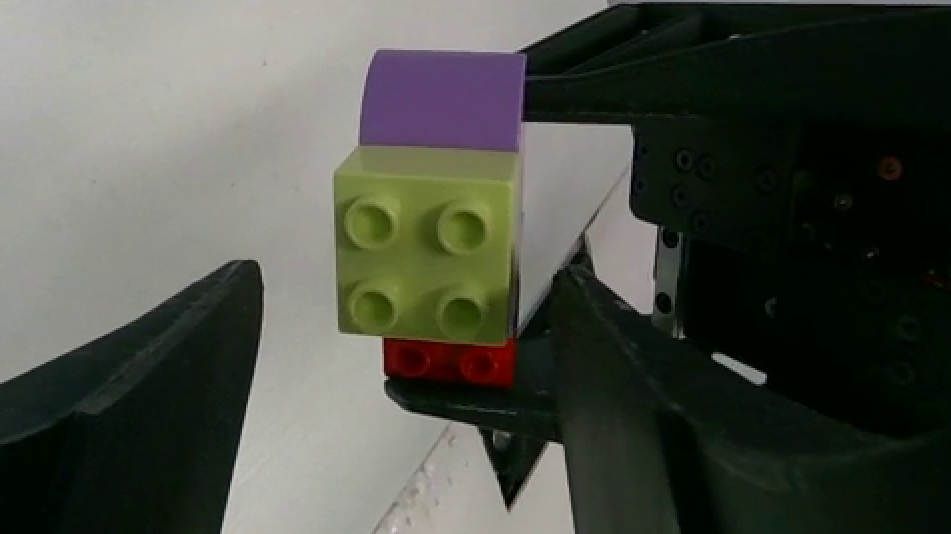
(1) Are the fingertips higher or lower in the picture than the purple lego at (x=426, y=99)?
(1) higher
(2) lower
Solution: (2) lower
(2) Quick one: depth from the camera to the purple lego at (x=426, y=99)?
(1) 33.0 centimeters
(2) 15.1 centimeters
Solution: (2) 15.1 centimeters
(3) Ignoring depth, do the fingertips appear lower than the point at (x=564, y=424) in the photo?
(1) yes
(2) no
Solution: (2) no
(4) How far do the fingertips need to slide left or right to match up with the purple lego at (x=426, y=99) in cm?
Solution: Right 0.5 centimeters
